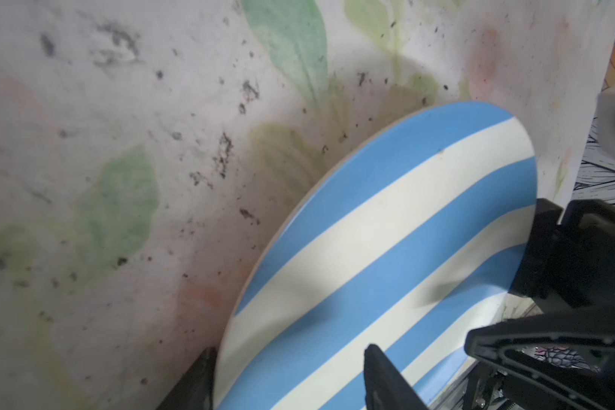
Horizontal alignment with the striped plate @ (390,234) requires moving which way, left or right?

right

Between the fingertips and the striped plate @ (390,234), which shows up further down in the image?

the fingertips

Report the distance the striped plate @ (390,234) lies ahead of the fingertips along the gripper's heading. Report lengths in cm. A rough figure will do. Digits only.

4

